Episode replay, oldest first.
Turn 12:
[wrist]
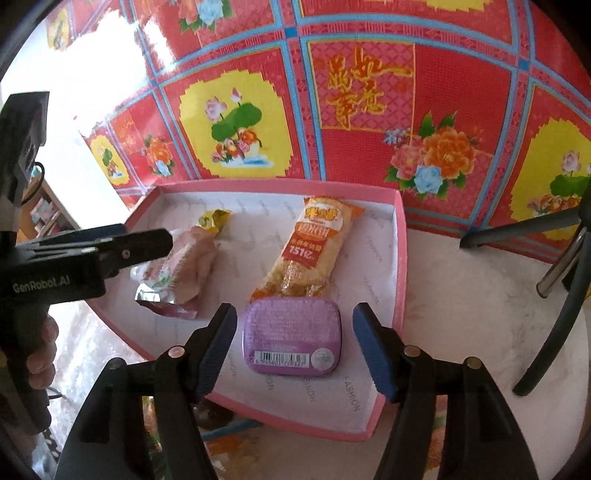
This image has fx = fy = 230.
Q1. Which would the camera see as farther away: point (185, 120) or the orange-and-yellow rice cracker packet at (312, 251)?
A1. point (185, 120)

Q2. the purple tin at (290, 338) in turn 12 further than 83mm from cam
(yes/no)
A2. Yes

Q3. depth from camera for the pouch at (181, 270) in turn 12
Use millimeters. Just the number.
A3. 146

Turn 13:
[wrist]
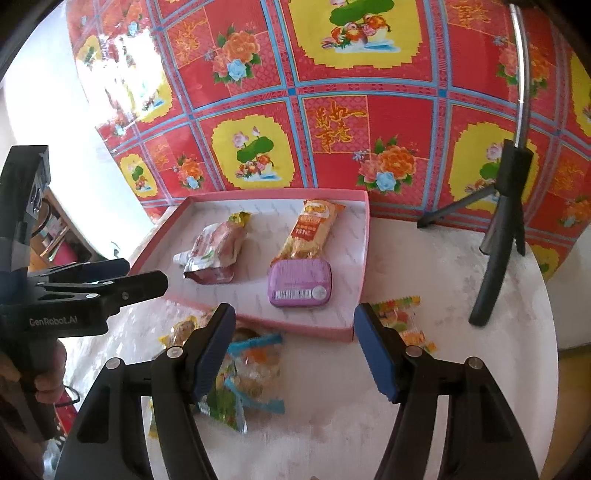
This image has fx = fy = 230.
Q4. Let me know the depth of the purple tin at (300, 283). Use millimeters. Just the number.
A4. 200

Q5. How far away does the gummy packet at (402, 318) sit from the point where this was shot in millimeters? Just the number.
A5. 159

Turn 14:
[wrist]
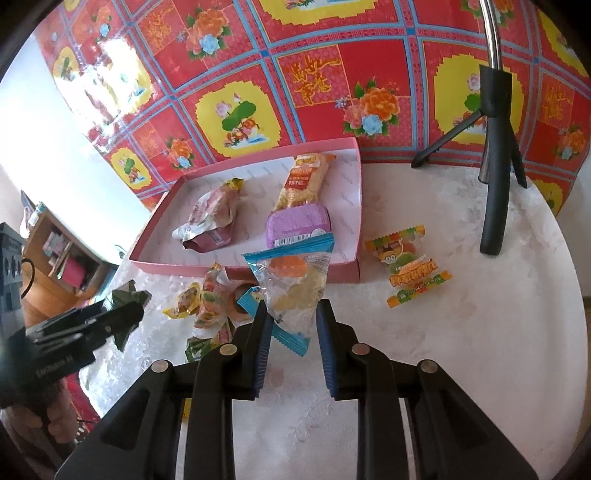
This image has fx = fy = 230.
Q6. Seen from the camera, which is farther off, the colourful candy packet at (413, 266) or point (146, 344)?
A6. point (146, 344)

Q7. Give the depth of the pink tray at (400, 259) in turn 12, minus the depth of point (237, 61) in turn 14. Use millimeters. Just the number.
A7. -52

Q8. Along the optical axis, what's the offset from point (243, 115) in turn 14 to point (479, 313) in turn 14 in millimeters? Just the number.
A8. -121

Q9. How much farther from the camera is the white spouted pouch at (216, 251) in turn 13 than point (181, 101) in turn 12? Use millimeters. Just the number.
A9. 69

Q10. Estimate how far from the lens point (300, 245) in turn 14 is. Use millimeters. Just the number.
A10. 114

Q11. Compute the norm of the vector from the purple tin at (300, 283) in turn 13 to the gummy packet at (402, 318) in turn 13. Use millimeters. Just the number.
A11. 93

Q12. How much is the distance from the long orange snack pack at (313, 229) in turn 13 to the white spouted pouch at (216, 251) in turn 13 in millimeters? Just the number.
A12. 105

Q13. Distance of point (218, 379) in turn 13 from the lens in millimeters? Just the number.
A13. 143

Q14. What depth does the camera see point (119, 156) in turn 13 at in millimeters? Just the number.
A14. 347

